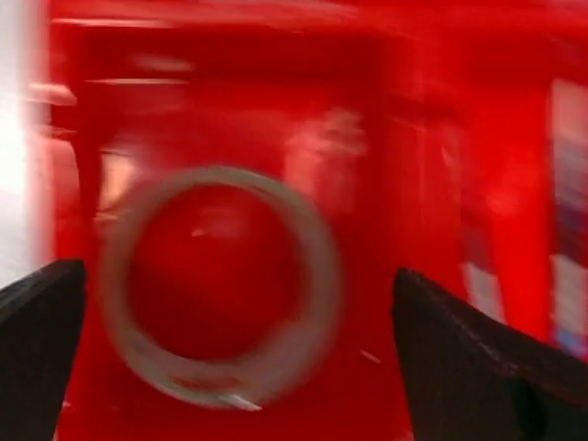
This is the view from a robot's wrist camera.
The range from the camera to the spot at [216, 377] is 9 in.
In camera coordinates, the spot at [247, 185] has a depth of 10 in.
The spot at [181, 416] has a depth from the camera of 9 in.
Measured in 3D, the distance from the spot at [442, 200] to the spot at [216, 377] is 4 in.
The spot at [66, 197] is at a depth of 7 in.
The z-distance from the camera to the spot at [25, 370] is 4 in.
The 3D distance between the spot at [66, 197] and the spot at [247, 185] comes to 3 in.
